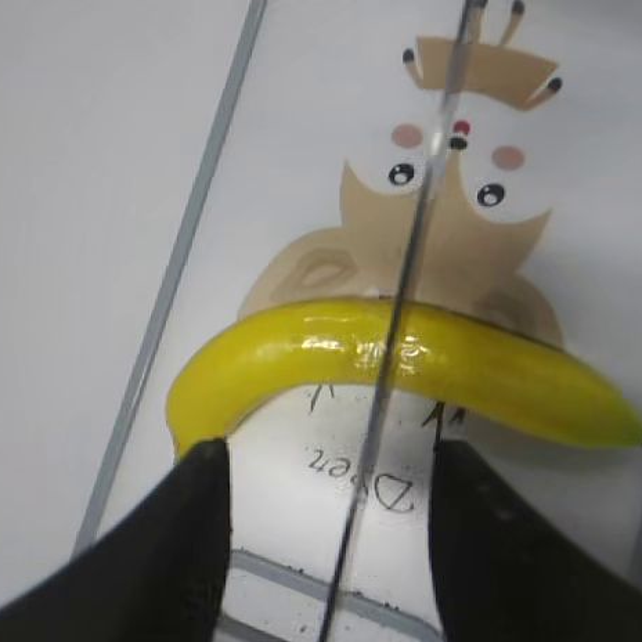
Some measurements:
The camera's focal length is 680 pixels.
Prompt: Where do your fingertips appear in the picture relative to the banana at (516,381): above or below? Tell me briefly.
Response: The fingertips appear below the banana at (516,381) in the picture.

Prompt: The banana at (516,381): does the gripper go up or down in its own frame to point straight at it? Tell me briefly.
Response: Shift down.

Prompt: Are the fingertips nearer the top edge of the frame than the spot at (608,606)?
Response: Yes.

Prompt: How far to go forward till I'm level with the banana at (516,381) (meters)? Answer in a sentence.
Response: The approach depth from the fingertips to the banana at (516,381) is about 0.115 meters.

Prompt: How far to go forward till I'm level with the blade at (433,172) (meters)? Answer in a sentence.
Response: The approach depth from the fingertips to the blade at (433,172) is about 0.189 meters.

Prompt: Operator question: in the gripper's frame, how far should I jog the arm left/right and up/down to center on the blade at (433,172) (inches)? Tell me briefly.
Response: Go 1.8 inches right and 1.0 inches up.

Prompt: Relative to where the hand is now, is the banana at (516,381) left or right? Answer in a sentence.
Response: Relative to my fingers, the banana at (516,381) is on my right.

